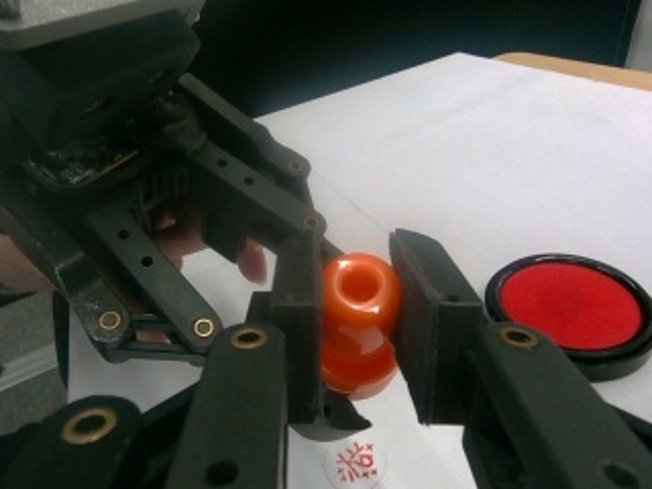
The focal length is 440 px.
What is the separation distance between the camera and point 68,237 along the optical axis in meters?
0.11

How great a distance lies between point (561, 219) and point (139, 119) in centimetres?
24.2

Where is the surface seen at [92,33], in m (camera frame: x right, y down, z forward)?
(-0.048, -0.044, 0.090)

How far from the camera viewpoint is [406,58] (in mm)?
783

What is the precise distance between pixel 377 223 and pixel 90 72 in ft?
0.73

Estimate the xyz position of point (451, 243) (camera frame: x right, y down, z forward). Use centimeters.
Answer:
(7.5, -0.1, 26.7)

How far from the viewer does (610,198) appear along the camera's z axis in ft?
0.91

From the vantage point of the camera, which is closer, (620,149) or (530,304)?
(530,304)

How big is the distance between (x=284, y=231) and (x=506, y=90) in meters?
0.39

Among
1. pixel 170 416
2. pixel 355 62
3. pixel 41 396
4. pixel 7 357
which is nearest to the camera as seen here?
pixel 170 416

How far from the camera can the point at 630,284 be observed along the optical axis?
0.656ft

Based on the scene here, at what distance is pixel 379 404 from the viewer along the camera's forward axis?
18.7 cm

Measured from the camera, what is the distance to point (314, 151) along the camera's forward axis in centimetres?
40.2

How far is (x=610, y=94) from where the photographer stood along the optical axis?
40.0 cm

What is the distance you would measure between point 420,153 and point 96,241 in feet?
0.97

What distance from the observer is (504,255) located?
25.0 cm

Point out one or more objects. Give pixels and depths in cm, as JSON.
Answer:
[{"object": "orange stamp", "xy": [359, 322], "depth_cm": 8.6}]

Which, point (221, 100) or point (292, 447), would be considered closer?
point (221, 100)
